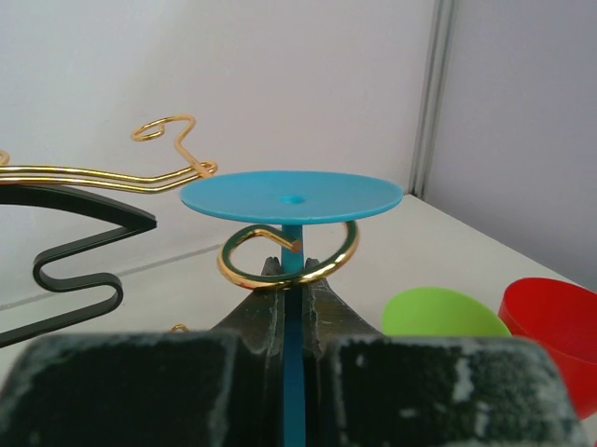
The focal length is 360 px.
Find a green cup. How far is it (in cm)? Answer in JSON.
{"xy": [422, 311], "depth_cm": 27.6}
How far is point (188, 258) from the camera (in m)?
0.601
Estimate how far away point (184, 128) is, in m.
0.509
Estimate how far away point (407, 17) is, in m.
0.632
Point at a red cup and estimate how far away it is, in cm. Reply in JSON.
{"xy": [552, 312], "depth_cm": 27.8}
